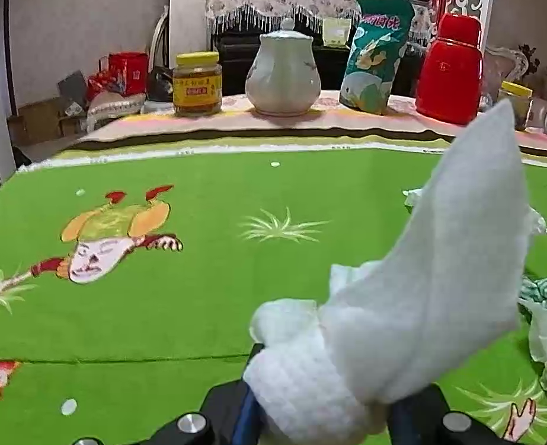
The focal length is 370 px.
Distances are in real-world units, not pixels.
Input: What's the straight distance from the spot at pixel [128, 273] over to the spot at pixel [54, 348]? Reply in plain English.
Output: distance from the spot at pixel [128, 273] to the spot at pixel [54, 348] is roughly 8 cm
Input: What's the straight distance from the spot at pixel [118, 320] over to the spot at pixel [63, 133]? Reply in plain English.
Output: distance from the spot at pixel [118, 320] to the spot at pixel [63, 133] is roughly 387 cm
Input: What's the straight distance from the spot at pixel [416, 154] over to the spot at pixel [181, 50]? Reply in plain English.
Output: distance from the spot at pixel [416, 154] to the spot at pixel [181, 50] is roughly 230 cm
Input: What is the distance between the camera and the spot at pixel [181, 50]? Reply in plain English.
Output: The distance from the camera to the spot at pixel [181, 50] is 229 cm.
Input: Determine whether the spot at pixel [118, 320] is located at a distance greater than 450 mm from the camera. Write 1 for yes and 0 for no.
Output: 0
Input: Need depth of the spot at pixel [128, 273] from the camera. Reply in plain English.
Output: Seen from the camera, the spot at pixel [128, 273] lies at a depth of 25 cm.
